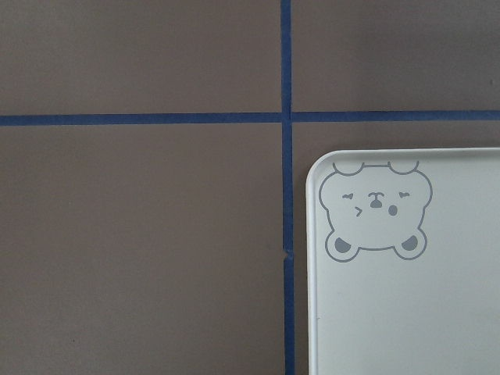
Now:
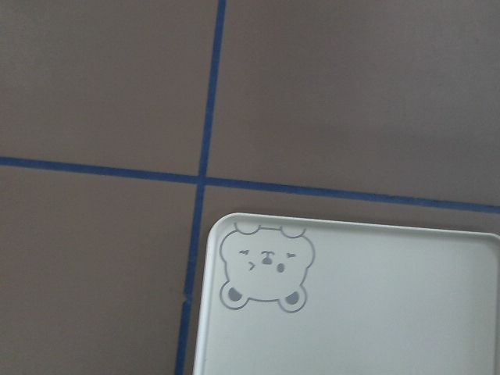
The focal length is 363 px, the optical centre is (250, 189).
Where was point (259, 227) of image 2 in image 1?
[363, 165]
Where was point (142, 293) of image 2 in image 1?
[237, 253]
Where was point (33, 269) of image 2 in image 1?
[116, 240]
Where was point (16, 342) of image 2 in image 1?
[111, 318]
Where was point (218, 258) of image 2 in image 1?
[318, 206]
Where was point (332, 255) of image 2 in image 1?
[453, 188]
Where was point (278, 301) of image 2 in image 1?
[393, 248]
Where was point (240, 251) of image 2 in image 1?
[343, 196]
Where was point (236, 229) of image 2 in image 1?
[335, 170]
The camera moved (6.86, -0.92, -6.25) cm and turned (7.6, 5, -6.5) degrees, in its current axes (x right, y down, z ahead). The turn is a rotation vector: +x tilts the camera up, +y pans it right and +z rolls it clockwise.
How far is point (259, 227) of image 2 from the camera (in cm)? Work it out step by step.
In image 1: (363, 165)
Lens distortion: small
Without the rotation = (363, 165) rotated by (-7.6, -5, 6.5) degrees = (329, 224)
Disparity in x = 329 − 259 = 70 px
Pixels from centre = 329 − 250 = 79 px
Depth = (focal length × move right − pixels from centre × move ahead) / disparity = (363 × 6.86 − 79 × (-6.25)) / 70 = (2490.18 − (-493.75)) / 70 = 2983.93 / 70 = 42.6 cm
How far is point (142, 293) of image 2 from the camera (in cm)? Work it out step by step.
In image 1: (237, 253)
Lens distortion: small
Without the rotation = (237, 253) rotated by (-7.6, -5, 6.5) degrees = (194, 301)
Disparity in x = 194 − 142 = 52 px
Pixels from centre = 194 − 250 = -56 px
Depth = (focal length × move right − pixels from centre × move ahead) / disparity = (363 × 6.86 − (-56) × (-6.25)) / 52 = (2490.18 − 350) / 52 = 2140.18 / 52 = 41.2 cm
